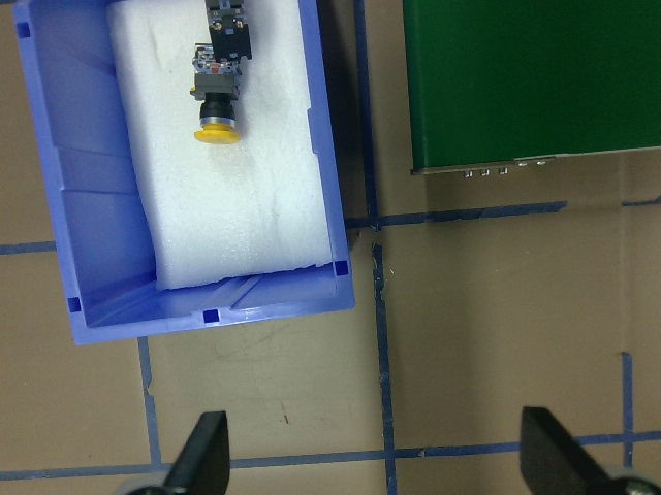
So which is further, the point at (87, 322) or the point at (138, 395)?
[a] the point at (138, 395)
[b] the point at (87, 322)
a

In terms of distance from the camera, does the point at (337, 473) exceed the point at (470, 97)?
[a] No
[b] Yes
b

Need depth of the point at (248, 414) from the camera.
[a] 14 cm
[b] 27 cm
[c] 49 cm
c

